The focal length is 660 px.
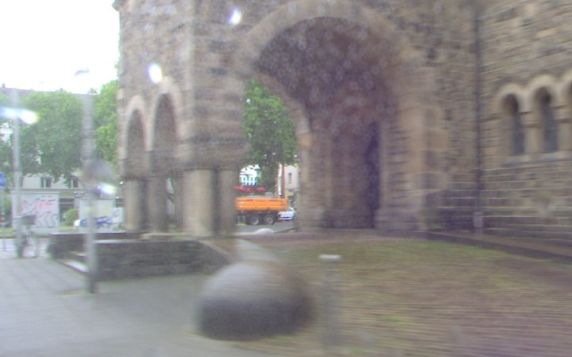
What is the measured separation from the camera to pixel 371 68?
16.8 metres

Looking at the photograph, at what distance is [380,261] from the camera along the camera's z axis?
38.3ft

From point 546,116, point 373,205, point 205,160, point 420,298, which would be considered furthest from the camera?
point 373,205

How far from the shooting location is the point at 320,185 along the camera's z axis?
20259 millimetres

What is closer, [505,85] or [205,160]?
[205,160]

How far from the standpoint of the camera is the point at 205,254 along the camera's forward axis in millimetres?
12768

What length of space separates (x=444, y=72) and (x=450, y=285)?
25.2 feet

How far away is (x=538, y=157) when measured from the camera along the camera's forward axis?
14.4 metres

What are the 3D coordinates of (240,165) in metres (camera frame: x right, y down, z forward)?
(-0.86, -0.25, 13.68)

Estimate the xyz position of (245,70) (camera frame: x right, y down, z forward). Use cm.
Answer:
(-76, -206, 1360)

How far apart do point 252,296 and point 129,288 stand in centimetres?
461

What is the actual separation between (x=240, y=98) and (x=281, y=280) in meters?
6.80

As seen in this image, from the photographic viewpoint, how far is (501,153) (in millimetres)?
15330

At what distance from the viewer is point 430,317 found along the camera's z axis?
24.1ft

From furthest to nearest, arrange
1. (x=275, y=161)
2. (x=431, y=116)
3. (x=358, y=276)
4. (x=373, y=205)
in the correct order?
(x=275, y=161)
(x=373, y=205)
(x=431, y=116)
(x=358, y=276)

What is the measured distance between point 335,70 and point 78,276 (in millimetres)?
8516

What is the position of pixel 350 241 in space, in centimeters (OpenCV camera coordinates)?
(148, 139, 1510)

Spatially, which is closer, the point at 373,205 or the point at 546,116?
the point at 546,116

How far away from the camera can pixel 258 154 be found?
64.3 m

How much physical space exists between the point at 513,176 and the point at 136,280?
27.8 feet

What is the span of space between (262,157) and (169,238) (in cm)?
5087

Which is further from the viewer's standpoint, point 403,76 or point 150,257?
point 403,76

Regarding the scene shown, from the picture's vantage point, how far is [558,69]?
13.5m
